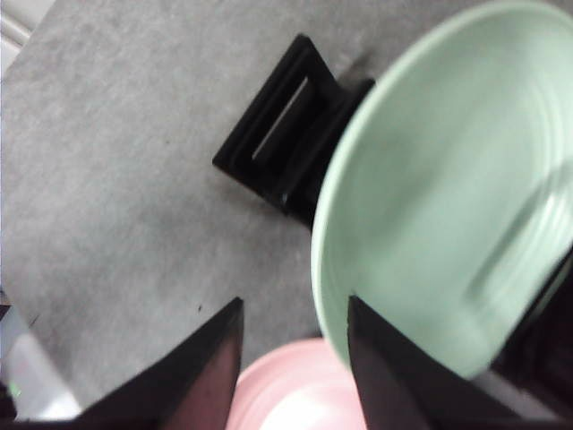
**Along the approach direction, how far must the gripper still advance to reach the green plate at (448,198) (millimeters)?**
104 mm

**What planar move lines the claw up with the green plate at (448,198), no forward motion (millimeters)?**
Right: 83 mm, up: 0 mm

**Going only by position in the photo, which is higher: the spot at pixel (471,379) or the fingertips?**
The fingertips

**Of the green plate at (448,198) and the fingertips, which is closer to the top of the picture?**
The green plate at (448,198)

